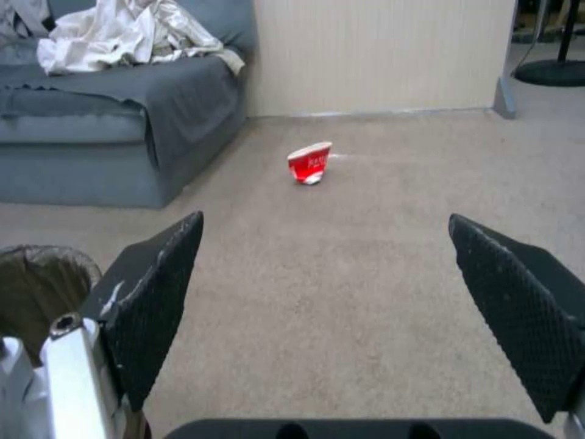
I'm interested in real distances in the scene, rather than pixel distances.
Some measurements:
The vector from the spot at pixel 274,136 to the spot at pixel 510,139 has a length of 89 cm.
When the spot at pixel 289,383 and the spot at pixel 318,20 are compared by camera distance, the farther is the spot at pixel 318,20.
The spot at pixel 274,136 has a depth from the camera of 128 cm.
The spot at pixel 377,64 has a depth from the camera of 131 cm.
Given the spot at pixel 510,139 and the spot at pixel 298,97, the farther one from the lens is the spot at pixel 298,97.
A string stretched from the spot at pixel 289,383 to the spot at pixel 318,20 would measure 120 cm.
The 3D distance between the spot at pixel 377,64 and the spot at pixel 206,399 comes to 124 cm.
